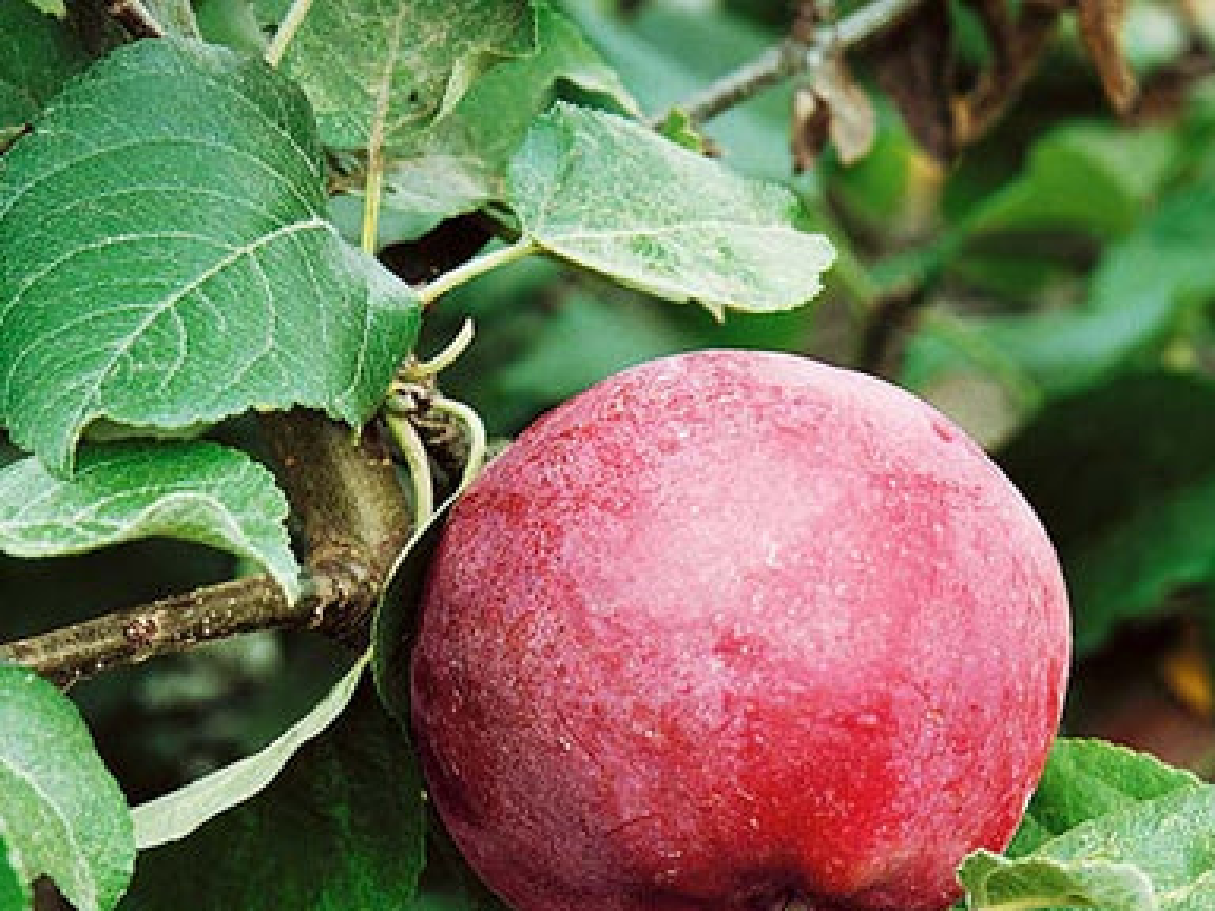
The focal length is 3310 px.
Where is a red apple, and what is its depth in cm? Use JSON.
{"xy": [735, 669], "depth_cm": 35.7}
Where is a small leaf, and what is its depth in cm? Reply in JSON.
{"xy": [659, 216], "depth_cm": 40.0}
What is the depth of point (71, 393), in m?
0.355
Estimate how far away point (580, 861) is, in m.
0.372
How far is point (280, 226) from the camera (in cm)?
37.6
